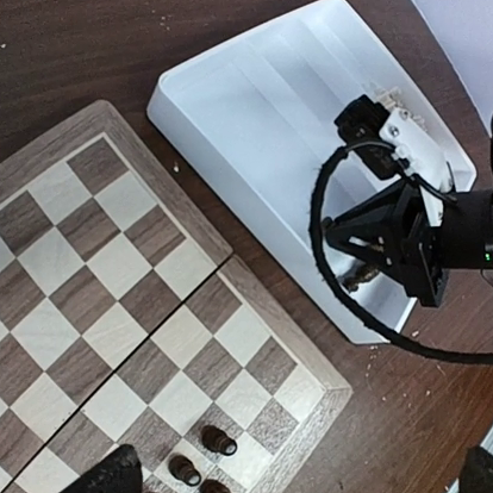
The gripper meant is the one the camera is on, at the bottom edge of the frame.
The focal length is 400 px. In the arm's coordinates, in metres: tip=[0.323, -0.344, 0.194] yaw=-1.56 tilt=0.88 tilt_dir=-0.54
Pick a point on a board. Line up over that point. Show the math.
Board: pixel (85, 318)
Going straight down, the gripper lands at: (161, 415)
Error right in the picture ≈ -0.050 m
Error up in the picture ≈ 0.053 m
Picture right, in the arm's axes = (cos(yaw), sin(yaw)) = (cos(-1.56), sin(-1.56)) = (0.011, -1.000)
Picture up, in the arm's axes = (-sin(yaw), cos(yaw)) = (1.000, 0.011)
Move = error right × picture right + error up × picture up = -0.050 × (0.011, -1.000) + 0.053 × (1.000, 0.011) = (0.052, 0.051) m
Target = tip + move = (0.323, -0.344) + (0.052, 0.051) = (0.375, -0.293) m
Distance to move = √(0.052² + 0.051²) = 0.073 m
Already lined up (within 0.02 m)? 0.073 ≥ 0.02, so no
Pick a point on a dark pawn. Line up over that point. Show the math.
Dark pawn: pixel (217, 441)
Going straight down, the gripper lands at: (161, 415)
Error right in the picture ≈ 0.030 m
Error up in the picture ≈ -0.013 m
Picture right, in the arm's axes = (cos(yaw), sin(yaw)) = (cos(-1.56), sin(-1.56)) = (0.011, -1.000)
Picture up, in the arm's axes = (-sin(yaw), cos(yaw)) = (1.000, 0.011)
Move = error right × picture right + error up × picture up = 0.030 × (0.011, -1.000) + (-0.013) × (1.000, 0.011) = (-0.013, -0.030) m
Target = tip + move = (0.323, -0.344) + (-0.013, -0.030) = (0.310, -0.374) m
Distance to move = √((-0.013)² + (-0.030)²) = 0.033 m
Already lined up (within 0.02 m)? 0.033 ≥ 0.02, so no
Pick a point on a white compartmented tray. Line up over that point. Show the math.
White compartmented tray: pixel (248, 110)
Going straight down, the gripper lands at: (161, 415)
Error right in the picture ≈ 0.052 m
Error up in the picture ≈ 0.245 m
Picture right, in the arm's axes = (cos(yaw), sin(yaw)) = (cos(-1.56), sin(-1.56)) = (0.011, -1.000)
Picture up, in the arm's axes = (-sin(yaw), cos(yaw)) = (1.000, 0.011)
Move = error right × picture right + error up × picture up = 0.052 × (0.011, -1.000) + 0.245 × (1.000, 0.011) = (0.246, -0.049) m
Target = tip + move = (0.323, -0.344) + (0.246, -0.049) = (0.569, -0.393) m
Distance to move = √(0.246² + (-0.049)²) = 0.251 m
Already lined up (within 0.02 m)? 0.251 ≥ 0.02, so no
